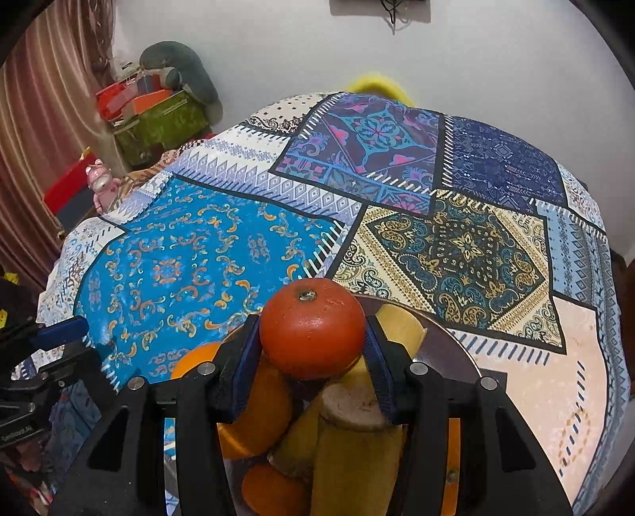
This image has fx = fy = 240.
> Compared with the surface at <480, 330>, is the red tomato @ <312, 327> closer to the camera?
Yes
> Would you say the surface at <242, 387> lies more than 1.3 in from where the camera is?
Yes
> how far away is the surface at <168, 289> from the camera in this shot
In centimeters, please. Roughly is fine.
19 cm
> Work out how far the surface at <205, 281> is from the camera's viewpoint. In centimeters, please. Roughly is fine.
20 cm
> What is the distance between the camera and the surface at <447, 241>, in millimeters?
215 mm
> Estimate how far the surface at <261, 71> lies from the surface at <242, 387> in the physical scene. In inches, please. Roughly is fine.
53 in
